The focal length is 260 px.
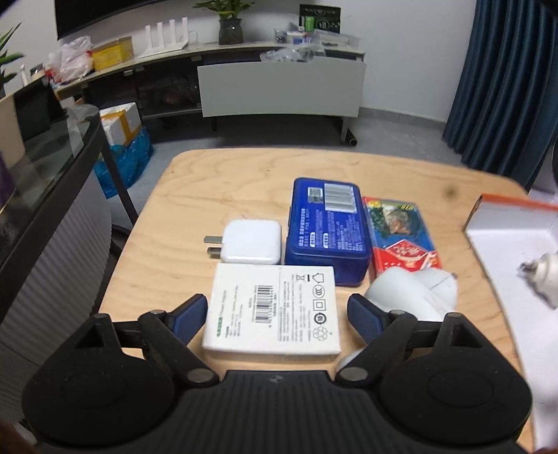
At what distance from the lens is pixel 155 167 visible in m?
0.987

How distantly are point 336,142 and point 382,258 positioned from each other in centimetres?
108.5

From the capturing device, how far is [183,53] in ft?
2.564

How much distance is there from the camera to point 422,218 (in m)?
0.215

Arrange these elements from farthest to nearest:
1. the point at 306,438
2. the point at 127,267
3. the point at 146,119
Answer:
the point at 146,119, the point at 127,267, the point at 306,438

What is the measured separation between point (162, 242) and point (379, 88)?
1.524 m

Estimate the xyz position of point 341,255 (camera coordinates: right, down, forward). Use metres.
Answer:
(0.041, 0.011, 0.169)

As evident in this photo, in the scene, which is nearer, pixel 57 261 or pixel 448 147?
pixel 57 261

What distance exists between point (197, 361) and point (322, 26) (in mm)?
1356

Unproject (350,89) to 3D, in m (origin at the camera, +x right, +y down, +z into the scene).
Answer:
(0.266, -0.560, 0.832)

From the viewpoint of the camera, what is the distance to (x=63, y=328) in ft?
0.814

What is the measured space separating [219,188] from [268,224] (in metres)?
0.102

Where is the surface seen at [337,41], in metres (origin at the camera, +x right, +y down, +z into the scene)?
(0.260, -0.880, 0.890)

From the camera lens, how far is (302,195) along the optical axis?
20.9 cm

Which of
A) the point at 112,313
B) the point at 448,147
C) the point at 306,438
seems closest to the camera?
the point at 306,438

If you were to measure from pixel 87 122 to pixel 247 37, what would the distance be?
1.093 metres

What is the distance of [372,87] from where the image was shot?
1.252 m

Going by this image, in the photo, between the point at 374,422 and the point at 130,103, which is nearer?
the point at 374,422

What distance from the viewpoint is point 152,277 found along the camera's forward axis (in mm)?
190

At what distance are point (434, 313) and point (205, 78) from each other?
958 millimetres

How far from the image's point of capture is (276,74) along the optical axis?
2.587 ft

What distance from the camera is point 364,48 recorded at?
3.500 feet

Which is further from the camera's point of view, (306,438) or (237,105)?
(237,105)
